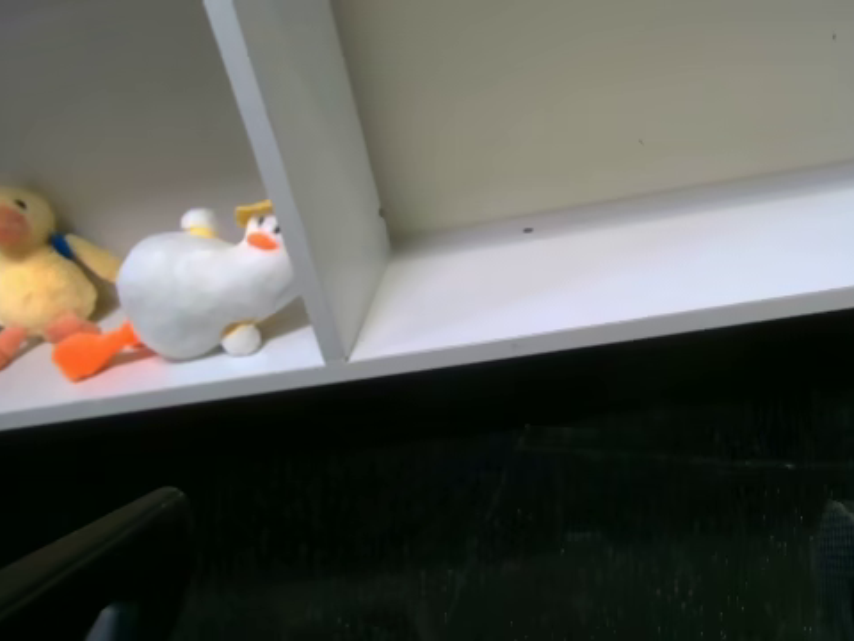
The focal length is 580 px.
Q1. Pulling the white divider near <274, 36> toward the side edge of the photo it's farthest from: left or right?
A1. Right.

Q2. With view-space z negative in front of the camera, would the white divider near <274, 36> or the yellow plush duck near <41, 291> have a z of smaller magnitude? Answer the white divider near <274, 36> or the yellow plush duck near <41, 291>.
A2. The white divider.

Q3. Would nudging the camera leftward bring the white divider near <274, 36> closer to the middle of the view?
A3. Yes.

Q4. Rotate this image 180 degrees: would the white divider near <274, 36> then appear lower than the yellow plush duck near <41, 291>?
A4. Yes.

